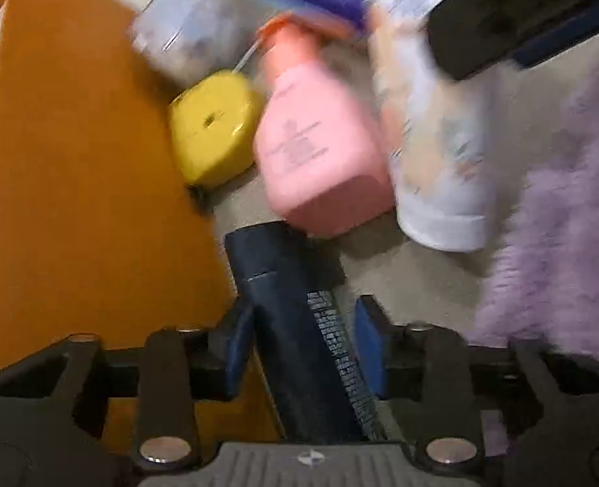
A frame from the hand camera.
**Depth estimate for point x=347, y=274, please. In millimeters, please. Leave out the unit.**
181

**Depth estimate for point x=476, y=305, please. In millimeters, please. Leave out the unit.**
151

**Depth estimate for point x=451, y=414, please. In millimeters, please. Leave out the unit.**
71

